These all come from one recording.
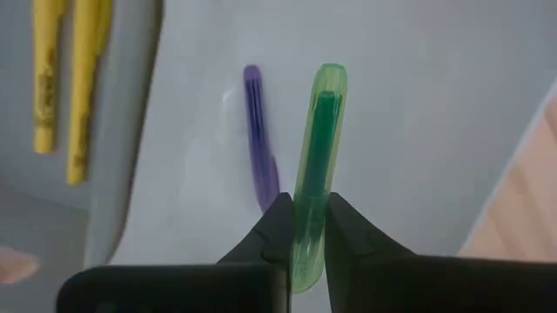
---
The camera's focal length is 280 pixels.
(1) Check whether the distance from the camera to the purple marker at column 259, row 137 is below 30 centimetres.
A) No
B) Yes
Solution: B
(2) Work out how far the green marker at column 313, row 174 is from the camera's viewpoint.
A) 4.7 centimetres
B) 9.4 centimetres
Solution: B
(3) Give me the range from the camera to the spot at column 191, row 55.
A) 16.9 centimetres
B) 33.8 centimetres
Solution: A
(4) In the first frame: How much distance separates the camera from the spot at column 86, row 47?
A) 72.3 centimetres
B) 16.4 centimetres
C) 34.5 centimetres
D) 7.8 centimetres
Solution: B
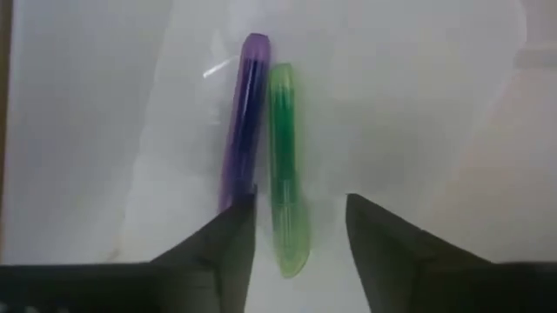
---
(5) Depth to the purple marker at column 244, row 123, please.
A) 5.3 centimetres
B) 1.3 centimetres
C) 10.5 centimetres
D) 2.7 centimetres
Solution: C
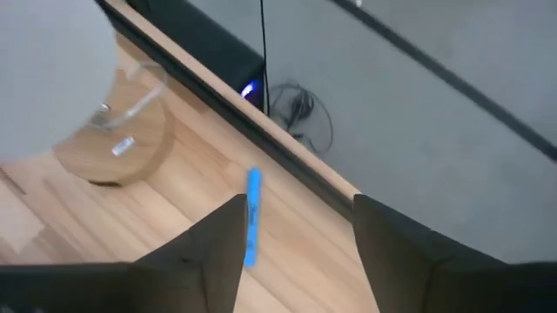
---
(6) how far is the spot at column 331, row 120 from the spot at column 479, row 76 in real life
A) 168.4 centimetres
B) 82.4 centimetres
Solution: B
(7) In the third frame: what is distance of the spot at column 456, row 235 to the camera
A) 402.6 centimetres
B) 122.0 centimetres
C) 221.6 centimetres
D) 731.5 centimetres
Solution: B
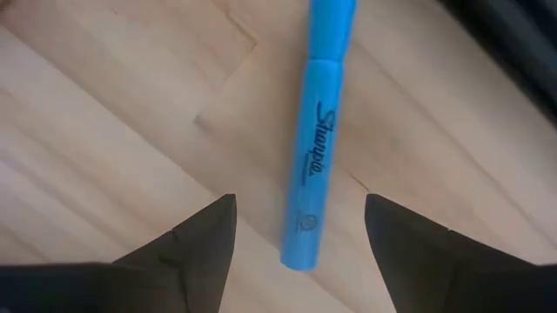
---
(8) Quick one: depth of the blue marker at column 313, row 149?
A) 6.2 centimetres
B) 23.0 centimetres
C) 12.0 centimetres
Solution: C
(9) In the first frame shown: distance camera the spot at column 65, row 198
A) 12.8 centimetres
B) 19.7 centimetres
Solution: B
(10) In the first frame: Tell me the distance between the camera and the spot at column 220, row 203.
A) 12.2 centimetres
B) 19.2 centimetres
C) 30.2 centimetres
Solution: B
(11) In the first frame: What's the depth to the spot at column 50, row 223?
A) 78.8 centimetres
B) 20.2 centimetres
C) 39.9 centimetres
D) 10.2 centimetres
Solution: B
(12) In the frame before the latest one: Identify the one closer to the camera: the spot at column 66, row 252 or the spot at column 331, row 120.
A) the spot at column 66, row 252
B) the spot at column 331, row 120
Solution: A
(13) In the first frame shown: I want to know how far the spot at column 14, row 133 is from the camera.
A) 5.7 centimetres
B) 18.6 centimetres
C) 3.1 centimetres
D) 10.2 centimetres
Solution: B
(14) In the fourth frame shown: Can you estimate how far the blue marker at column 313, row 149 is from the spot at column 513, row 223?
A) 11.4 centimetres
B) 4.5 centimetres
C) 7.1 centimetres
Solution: A
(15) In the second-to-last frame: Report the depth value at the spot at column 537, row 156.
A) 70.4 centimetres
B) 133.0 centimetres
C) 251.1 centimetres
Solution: B
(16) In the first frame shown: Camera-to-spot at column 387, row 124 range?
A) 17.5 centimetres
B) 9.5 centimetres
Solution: A
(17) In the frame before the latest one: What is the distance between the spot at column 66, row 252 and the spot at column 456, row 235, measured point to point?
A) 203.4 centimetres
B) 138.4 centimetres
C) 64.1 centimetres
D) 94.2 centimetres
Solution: B
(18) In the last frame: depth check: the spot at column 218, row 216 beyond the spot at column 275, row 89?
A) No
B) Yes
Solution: A
